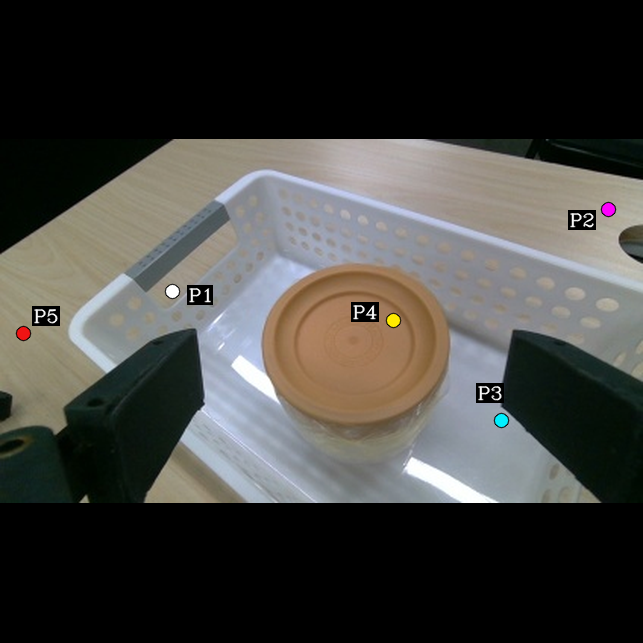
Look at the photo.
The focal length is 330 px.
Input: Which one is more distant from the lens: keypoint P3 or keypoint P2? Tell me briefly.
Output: It's keypoint P2.
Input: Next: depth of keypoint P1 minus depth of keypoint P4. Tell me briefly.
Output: Keypoint P1 is 144 mm farther back.
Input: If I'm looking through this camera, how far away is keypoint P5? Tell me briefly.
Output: Looks like 290 mm.
